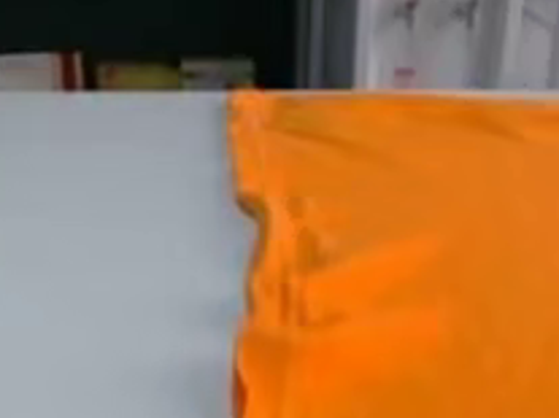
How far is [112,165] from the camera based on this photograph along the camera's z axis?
49.4cm

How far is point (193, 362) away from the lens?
0.313m

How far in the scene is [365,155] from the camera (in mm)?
514

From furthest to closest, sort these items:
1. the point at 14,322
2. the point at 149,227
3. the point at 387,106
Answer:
1. the point at 387,106
2. the point at 149,227
3. the point at 14,322

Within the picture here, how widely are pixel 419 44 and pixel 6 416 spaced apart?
140.9cm

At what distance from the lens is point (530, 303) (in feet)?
1.165

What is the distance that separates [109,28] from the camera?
1.850 metres

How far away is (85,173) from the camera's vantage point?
484mm

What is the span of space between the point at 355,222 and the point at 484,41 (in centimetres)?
127.2

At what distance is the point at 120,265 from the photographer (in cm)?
38.2

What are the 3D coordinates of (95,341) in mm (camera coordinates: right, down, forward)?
(-68, 49, 324)

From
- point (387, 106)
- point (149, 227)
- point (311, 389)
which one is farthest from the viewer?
point (387, 106)

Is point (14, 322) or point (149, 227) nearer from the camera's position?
point (14, 322)

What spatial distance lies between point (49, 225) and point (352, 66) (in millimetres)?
1228

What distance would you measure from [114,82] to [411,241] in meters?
1.504

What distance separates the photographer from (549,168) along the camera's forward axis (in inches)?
19.76

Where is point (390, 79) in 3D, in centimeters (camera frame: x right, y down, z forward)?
(19.7, -22.7, 162.2)

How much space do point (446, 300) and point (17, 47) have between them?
1650mm

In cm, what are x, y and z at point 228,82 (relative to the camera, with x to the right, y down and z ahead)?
(-10.4, -25.0, 182.4)

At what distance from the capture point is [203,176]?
484mm

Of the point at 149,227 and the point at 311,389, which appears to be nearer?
the point at 311,389

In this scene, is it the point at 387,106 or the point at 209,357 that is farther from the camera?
the point at 387,106

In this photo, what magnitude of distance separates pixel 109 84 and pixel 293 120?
132.9 cm
